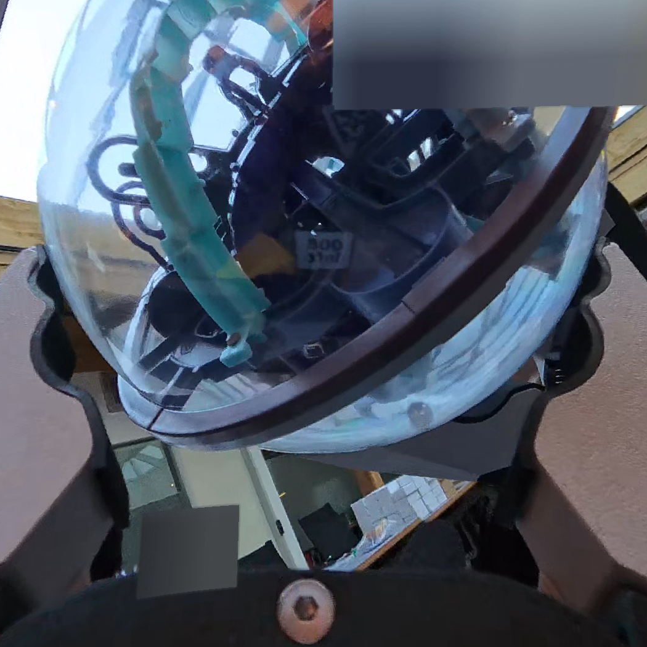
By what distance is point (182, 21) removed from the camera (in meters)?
0.098

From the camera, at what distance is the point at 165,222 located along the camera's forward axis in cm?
10.0

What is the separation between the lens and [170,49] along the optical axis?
9.8cm

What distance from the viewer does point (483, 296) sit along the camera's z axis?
0.083 meters

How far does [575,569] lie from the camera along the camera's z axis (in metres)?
0.066

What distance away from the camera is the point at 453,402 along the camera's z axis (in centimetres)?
11.9

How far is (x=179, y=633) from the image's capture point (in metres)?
0.053

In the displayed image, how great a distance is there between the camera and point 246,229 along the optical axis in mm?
98

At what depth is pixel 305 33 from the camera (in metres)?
0.094
